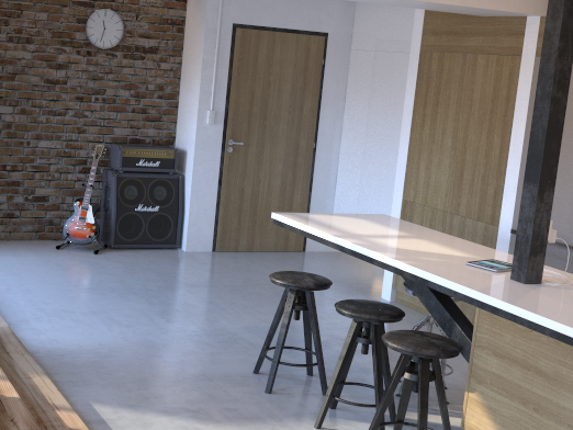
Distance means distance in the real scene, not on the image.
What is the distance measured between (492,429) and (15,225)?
557cm

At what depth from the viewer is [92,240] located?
8.50m

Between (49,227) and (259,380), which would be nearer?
(259,380)

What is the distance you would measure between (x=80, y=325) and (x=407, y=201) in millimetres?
2829

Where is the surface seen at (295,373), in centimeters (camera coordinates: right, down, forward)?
(5, 94, 584)

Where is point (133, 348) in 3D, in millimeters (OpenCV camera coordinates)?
(-941, 822, 5944)

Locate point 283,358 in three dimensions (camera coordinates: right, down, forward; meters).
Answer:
(-0.02, 0.89, 6.11)

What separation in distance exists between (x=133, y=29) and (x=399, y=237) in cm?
431

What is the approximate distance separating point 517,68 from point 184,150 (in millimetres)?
3445

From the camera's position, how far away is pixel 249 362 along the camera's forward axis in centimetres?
594

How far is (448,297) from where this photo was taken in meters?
5.20

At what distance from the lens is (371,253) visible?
16.5ft

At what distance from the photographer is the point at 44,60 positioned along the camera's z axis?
8506 mm

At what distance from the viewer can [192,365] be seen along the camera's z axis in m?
5.75

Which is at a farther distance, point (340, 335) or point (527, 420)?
point (340, 335)

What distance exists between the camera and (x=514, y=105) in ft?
22.1

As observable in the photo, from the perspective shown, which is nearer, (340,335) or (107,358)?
(107,358)

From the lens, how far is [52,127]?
8654 millimetres

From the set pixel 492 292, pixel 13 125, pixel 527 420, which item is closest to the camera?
pixel 527 420

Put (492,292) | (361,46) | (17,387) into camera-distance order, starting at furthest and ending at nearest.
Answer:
(361,46), (17,387), (492,292)

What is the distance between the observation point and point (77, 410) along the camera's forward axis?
483 cm

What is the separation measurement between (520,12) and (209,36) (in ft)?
10.6

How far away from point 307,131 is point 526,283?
16.4 ft
